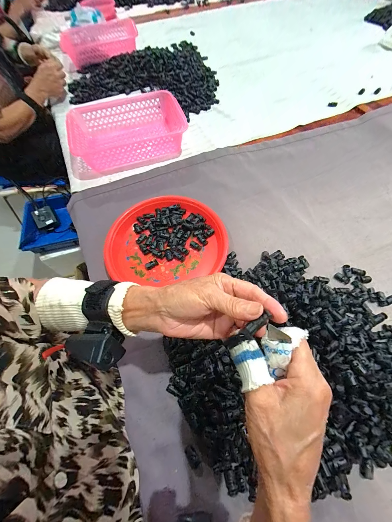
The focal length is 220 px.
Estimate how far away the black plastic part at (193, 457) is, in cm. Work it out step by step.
Endpoints: (188, 445), (198, 468)
Actual size ≈ 3.7 cm
Apparent size = √((198 − 188)² + (468 − 445)²) = 25 px
Distance from the camera = focal length × actual size / apparent size = 220 × 3.7 / 25 = 32.6 cm
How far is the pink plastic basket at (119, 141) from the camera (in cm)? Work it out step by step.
Endpoints: (68, 148), (188, 123)
Actual size ≈ 35.6 cm
Apparent size = √((188 − 68)² + (148 − 123)²) = 123 px
Distance from the camera = focal length × actual size / apparent size = 220 × 35.6 / 123 = 63.7 cm
